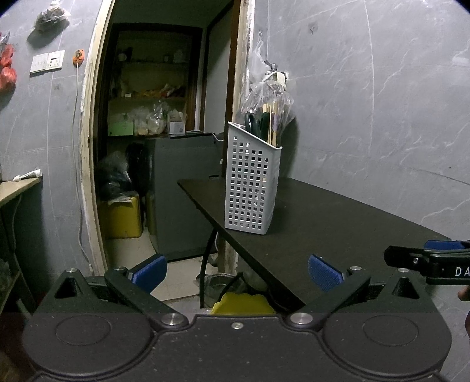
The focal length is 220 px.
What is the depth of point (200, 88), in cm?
189.6
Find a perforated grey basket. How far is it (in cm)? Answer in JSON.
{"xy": [253, 161], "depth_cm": 31.4}
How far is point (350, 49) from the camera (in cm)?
52.3
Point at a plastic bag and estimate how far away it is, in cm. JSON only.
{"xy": [257, 66], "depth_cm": 84.8}
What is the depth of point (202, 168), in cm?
137.2
